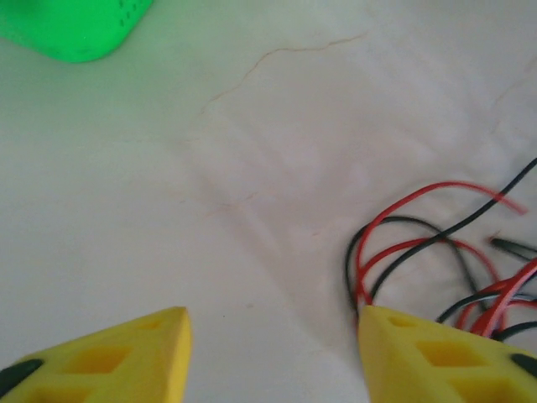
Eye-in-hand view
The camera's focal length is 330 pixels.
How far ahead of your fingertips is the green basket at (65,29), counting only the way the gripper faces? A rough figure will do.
130 mm
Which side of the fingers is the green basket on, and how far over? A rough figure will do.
Left by 113 mm
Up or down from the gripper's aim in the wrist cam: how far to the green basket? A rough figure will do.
Up by 79 mm
